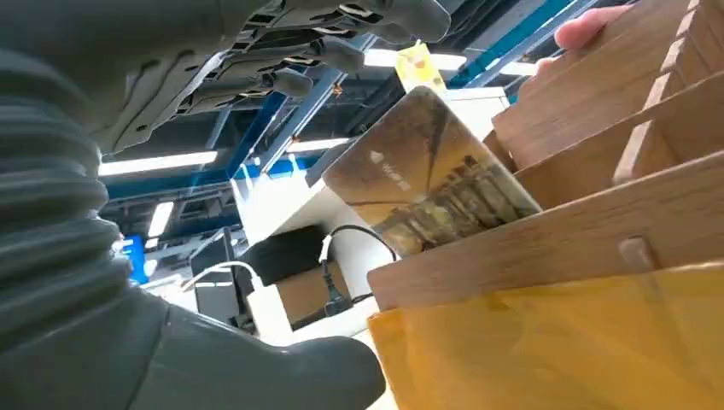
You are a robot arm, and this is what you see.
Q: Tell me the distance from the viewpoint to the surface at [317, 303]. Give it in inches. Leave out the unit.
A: 44.6
